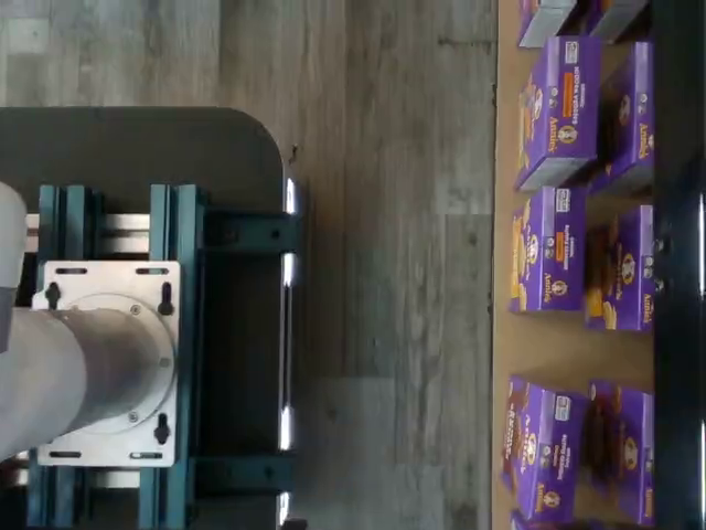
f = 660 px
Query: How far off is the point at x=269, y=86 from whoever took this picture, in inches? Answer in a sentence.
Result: The camera sees the point at x=269, y=86 at a depth of 41.3 inches.
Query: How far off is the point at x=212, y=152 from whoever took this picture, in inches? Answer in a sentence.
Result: The camera sees the point at x=212, y=152 at a depth of 27.8 inches.
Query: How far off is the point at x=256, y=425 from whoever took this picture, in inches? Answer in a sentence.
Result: The camera sees the point at x=256, y=425 at a depth of 27.0 inches.
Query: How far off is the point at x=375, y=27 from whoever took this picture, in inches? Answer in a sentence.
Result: The camera sees the point at x=375, y=27 at a depth of 41.3 inches.
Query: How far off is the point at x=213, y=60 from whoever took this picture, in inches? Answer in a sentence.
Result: The camera sees the point at x=213, y=60 at a depth of 41.6 inches.
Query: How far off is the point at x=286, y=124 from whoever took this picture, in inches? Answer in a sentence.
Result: The camera sees the point at x=286, y=124 at a depth of 41.1 inches.
